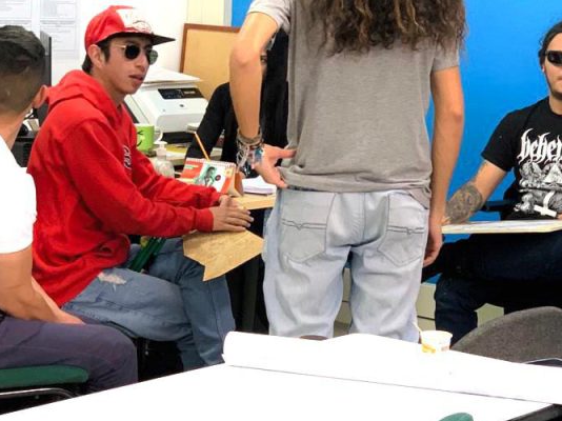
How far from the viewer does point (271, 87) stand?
4.28 metres

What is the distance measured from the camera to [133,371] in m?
3.30

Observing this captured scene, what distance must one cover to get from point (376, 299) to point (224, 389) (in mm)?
886

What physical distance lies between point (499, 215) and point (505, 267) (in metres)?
0.71

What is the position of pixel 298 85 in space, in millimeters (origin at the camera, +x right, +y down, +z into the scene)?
(38, -276, 2895)

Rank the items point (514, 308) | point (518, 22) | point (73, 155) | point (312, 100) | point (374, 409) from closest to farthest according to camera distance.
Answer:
1. point (374, 409)
2. point (312, 100)
3. point (73, 155)
4. point (514, 308)
5. point (518, 22)

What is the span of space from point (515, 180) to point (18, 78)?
2122mm

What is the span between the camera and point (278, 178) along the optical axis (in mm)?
2936

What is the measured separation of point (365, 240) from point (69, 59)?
121 inches

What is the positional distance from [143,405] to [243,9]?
4.10 m

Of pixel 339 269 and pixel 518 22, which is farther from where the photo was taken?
pixel 518 22

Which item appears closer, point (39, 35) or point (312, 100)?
point (312, 100)

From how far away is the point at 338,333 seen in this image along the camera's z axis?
536cm

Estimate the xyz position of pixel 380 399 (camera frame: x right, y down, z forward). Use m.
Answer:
(0.16, 0.31, 2.13)

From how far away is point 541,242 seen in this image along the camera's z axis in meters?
4.06

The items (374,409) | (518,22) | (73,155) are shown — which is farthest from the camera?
(518,22)

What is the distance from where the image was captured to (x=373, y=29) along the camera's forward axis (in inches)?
110

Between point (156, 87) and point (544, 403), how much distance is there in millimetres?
3589

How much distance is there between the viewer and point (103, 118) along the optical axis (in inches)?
138

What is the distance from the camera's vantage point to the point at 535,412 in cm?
209

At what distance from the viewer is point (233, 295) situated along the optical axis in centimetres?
448

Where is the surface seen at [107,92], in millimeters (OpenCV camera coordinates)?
(-488, -334, 3718)
